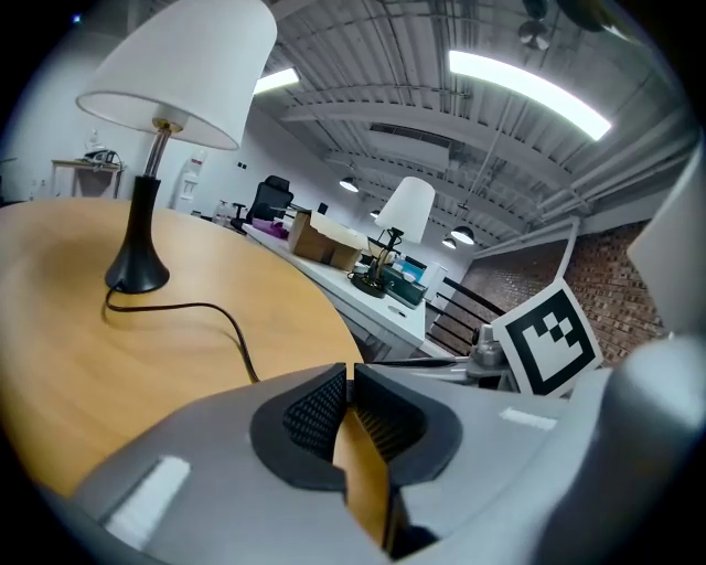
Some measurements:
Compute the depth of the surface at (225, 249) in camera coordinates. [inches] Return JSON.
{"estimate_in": 14.1}
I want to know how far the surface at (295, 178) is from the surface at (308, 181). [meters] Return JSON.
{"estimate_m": 0.482}
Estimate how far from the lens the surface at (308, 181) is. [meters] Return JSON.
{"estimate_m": 4.268}
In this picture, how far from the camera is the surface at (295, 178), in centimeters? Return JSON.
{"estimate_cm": 388.1}
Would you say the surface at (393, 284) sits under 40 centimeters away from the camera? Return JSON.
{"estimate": false}
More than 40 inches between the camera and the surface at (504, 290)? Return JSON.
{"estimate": true}
